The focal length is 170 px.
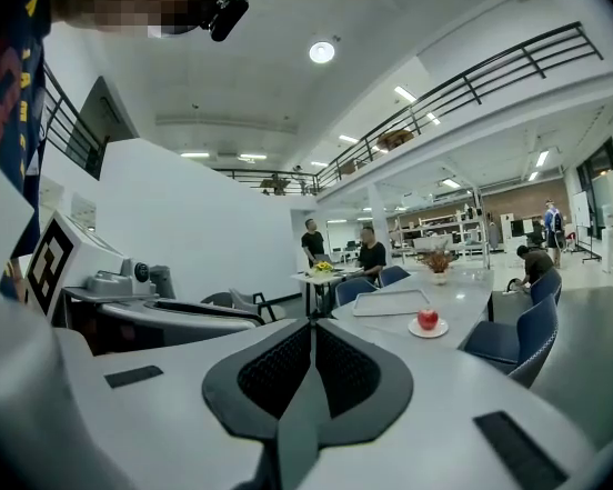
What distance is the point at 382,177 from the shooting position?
3.308 metres

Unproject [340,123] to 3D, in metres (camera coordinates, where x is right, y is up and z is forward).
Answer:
(1.179, 4.270, 5.056)

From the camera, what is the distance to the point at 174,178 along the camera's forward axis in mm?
2435

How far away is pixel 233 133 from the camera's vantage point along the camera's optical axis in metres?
5.584

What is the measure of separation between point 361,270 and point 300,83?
5.631 meters

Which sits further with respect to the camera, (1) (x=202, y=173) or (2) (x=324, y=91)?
(2) (x=324, y=91)

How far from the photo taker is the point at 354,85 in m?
3.270

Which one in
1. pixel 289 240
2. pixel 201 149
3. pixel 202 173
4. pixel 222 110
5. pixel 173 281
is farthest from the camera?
pixel 201 149

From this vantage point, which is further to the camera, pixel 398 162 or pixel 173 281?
pixel 398 162

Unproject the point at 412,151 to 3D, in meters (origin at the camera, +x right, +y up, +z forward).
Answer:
(1.985, 1.741, 2.565)

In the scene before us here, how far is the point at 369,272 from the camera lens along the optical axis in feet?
7.219

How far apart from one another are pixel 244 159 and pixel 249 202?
5095mm

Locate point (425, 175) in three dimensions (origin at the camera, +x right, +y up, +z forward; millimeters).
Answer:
(3202, 1863, 3712)

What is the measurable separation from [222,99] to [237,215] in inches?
171.72

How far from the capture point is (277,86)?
390.9 cm

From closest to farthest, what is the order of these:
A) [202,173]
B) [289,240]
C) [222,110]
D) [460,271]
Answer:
[460,271], [202,173], [289,240], [222,110]

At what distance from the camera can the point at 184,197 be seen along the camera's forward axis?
8.372 feet

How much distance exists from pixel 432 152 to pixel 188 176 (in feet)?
14.344

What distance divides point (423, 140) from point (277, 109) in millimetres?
4996

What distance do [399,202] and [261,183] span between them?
488.5cm

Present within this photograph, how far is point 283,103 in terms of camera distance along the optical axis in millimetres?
4644

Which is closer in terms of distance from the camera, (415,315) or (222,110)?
(415,315)

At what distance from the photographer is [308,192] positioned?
579.7 centimetres
